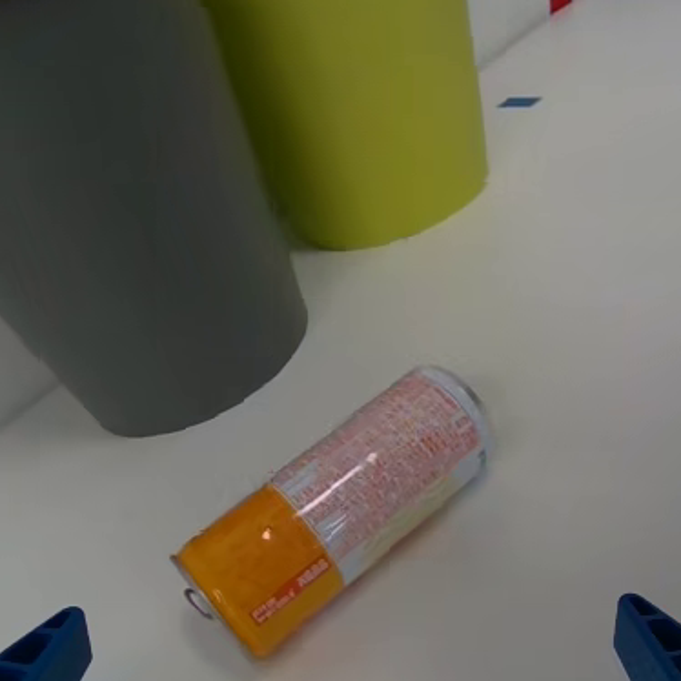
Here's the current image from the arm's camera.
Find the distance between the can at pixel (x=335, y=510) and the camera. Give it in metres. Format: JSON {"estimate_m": 0.265}
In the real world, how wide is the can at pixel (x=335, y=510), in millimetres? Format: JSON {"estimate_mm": 51}
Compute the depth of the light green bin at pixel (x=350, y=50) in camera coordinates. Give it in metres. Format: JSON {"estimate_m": 0.423}
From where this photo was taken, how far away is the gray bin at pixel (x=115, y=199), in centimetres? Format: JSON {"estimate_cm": 33.3}
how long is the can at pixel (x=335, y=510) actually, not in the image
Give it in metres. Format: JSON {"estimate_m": 0.134}
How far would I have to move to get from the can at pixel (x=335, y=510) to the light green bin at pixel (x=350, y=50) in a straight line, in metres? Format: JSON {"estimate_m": 0.299}
